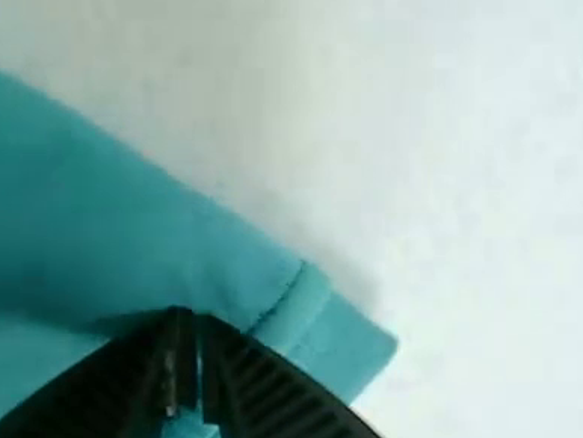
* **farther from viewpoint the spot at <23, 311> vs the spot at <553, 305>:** spot at <553, 305>
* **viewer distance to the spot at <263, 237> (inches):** 5.2
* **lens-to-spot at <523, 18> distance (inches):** 5.2
